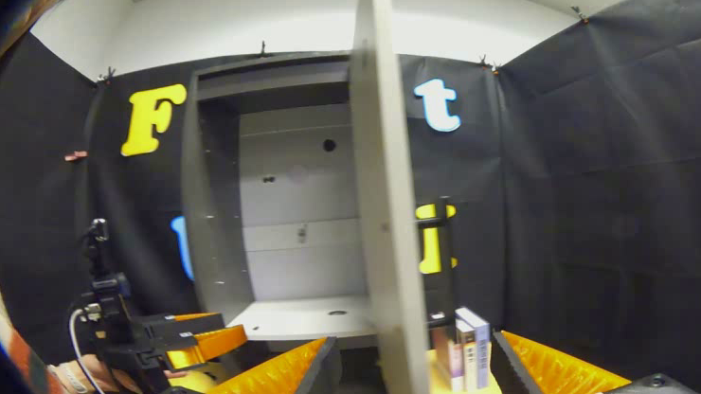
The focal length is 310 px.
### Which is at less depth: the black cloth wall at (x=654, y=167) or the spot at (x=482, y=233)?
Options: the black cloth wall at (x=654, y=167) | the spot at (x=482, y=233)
the black cloth wall at (x=654, y=167)

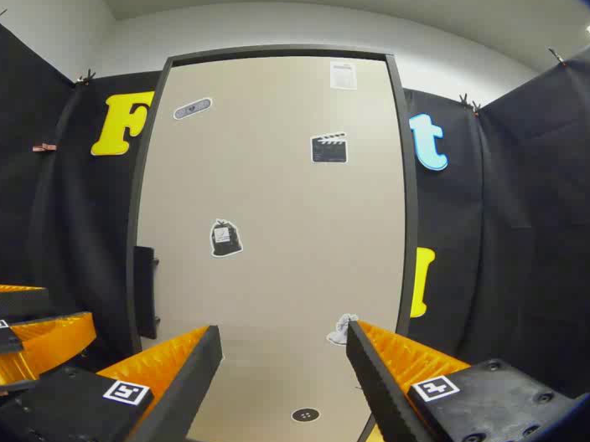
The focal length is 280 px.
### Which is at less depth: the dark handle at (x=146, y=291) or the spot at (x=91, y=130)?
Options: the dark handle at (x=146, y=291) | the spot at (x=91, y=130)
the dark handle at (x=146, y=291)

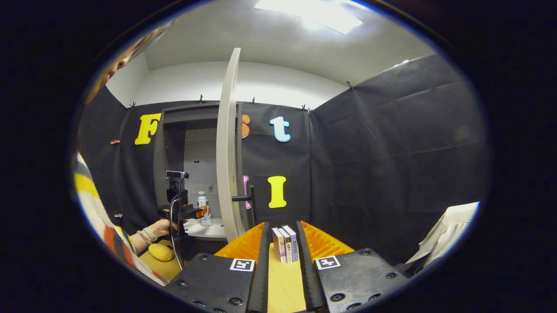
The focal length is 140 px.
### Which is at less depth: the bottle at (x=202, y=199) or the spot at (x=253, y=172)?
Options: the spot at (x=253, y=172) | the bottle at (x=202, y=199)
the bottle at (x=202, y=199)

